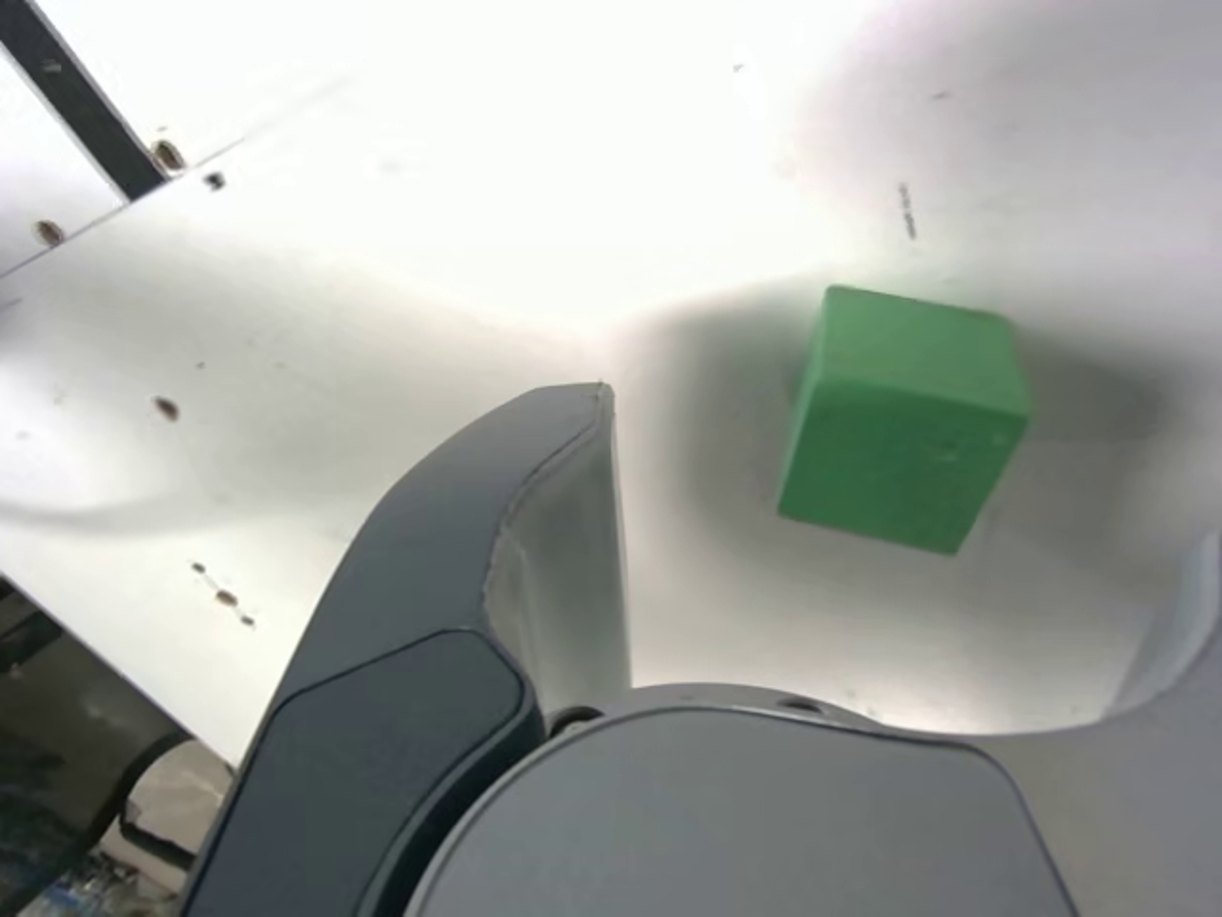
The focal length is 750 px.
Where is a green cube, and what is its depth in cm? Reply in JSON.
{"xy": [902, 417], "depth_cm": 14.4}
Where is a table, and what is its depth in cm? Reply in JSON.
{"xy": [384, 230], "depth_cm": 19.8}
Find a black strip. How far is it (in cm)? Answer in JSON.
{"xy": [77, 102], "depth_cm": 19.9}
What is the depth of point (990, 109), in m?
0.142
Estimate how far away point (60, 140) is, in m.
0.208
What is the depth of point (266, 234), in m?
0.209
